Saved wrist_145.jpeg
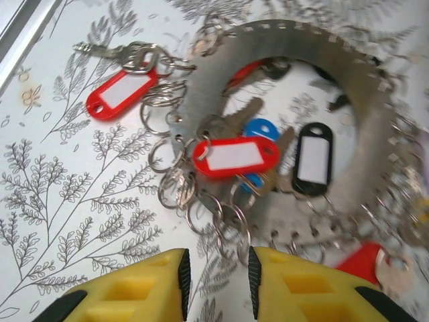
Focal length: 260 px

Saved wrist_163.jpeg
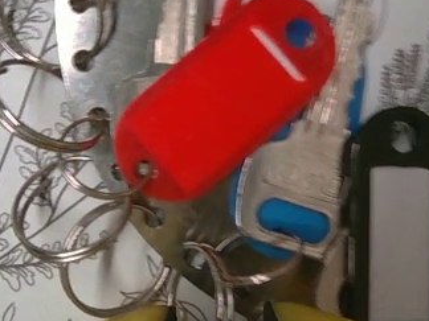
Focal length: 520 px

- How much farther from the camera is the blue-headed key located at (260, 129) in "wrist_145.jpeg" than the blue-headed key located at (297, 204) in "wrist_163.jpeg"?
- 2.3 inches
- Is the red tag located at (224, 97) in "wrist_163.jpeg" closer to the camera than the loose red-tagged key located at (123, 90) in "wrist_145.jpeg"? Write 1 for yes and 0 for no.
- 1
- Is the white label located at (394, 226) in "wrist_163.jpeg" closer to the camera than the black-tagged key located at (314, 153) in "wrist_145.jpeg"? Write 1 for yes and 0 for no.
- 1
